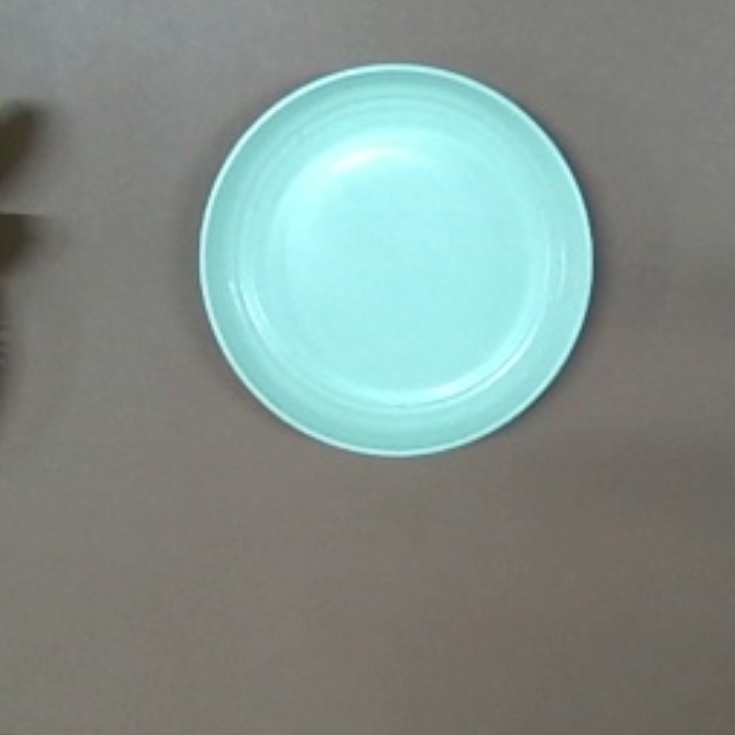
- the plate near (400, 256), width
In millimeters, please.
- 199mm
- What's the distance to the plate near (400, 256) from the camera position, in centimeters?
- 58.6cm
